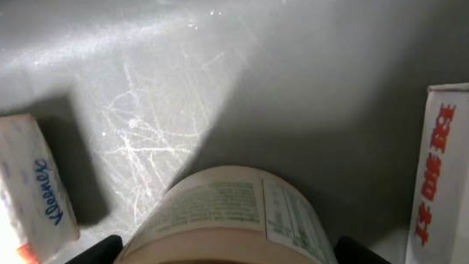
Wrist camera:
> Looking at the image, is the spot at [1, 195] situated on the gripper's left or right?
Left
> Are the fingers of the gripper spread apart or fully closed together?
Spread apart
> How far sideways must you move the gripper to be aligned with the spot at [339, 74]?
1.6 inches to the right
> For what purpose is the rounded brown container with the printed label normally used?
Holding and storing its contents
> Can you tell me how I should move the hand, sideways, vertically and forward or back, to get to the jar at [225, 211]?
0.0 inches to the right, 1.1 inches up, 0.5 inches back
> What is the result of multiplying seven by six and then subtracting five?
Thirty-seven
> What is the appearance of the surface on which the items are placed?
Grey, smooth and scratched
